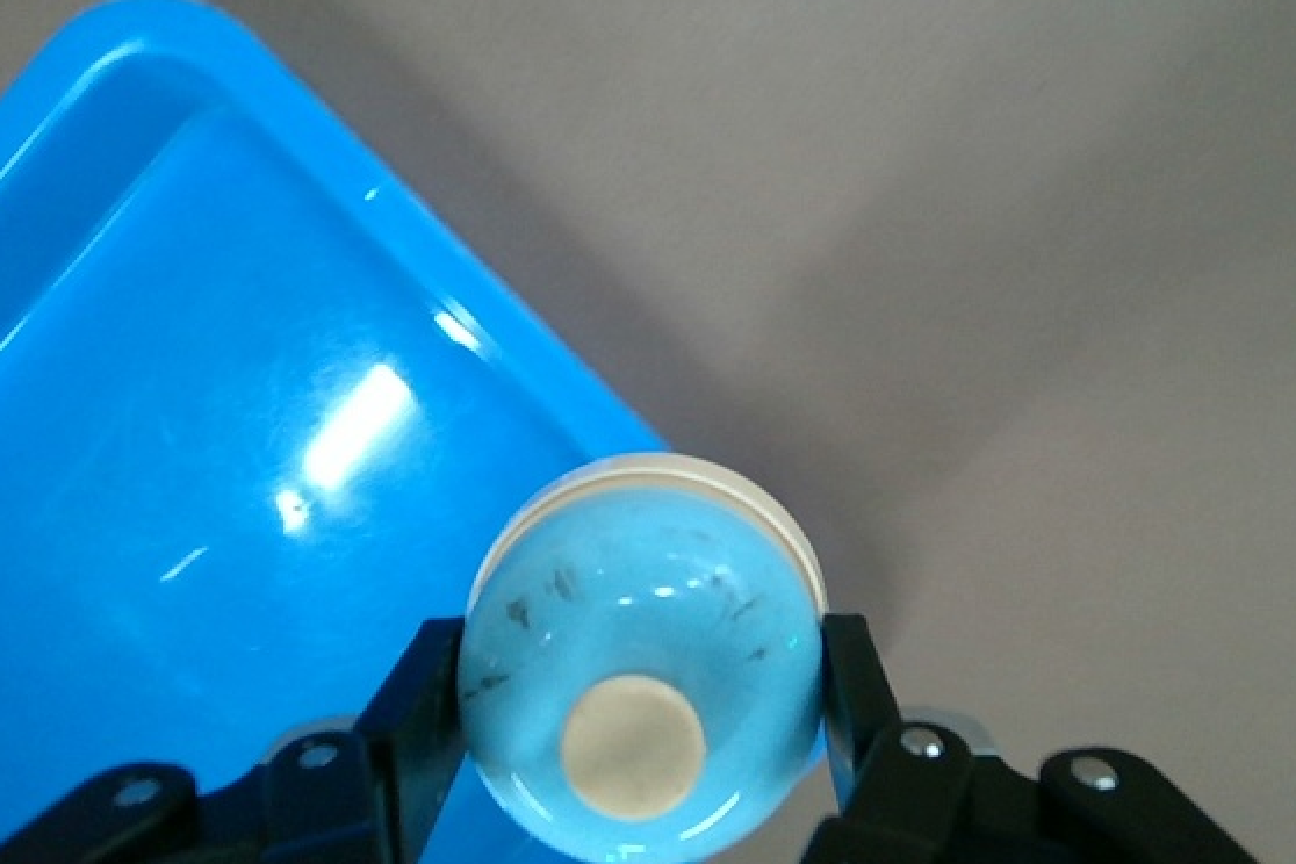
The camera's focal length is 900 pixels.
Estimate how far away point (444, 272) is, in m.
0.220
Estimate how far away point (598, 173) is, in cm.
24.5
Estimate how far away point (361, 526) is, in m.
0.259
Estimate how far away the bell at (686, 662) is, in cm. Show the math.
Real size ≈ 5.4 cm
Edge pixels: (461, 655), (821, 667)
Size in the image = √((821 − 461)² + (667 − 655)²) = 360 px
Distance = focal length × real size / size in the image = 900 × 5.4 / 360 = 13.5 cm
